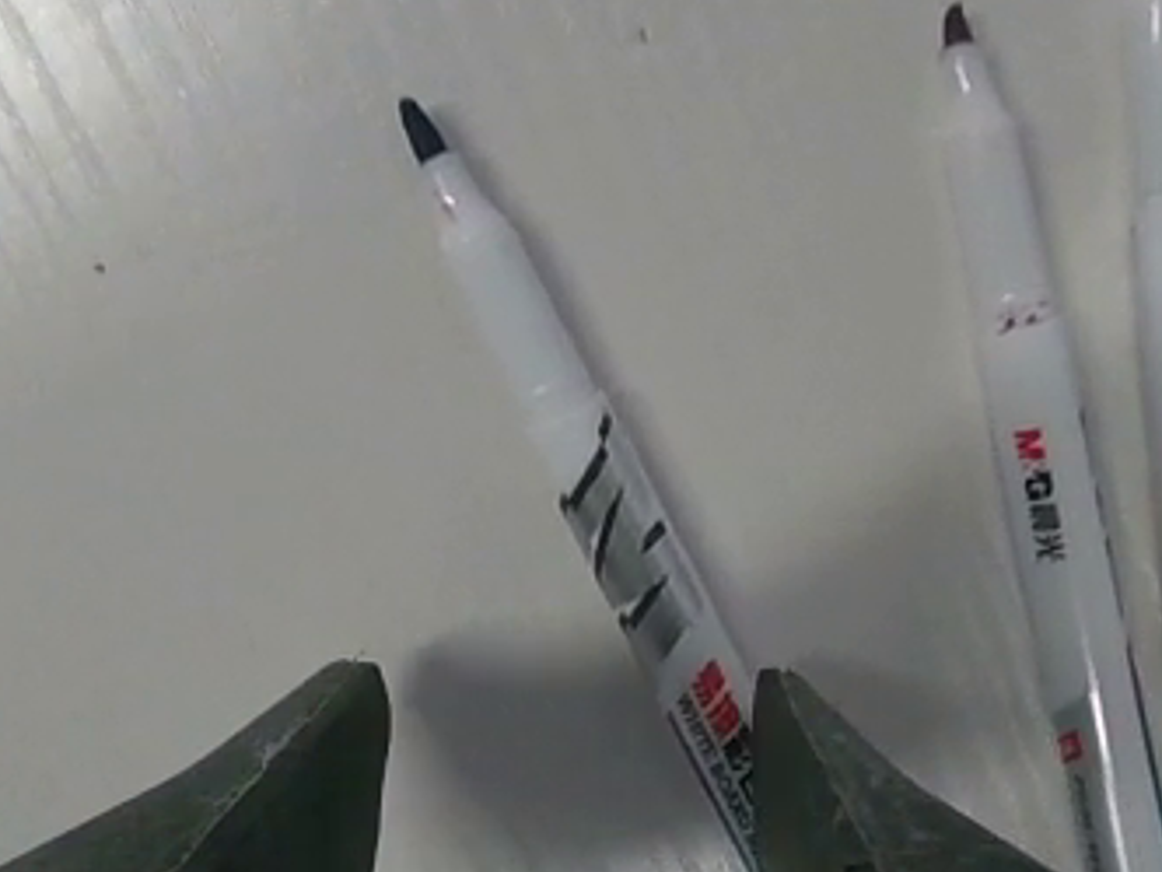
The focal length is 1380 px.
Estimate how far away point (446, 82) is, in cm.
14.4
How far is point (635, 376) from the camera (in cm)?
15.1
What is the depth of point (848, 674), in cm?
15.9
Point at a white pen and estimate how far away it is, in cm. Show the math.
Position in the image: (652, 590)
Endpoints: (556, 499), (638, 459)
Span in pixels = √((638 − 556)² + (499 − 459)²) = 91 px
Real span ≈ 1.0 cm
Distance = focal length × real span / span in pixels = 1380 × 1.0 / 91 = 15.2 cm
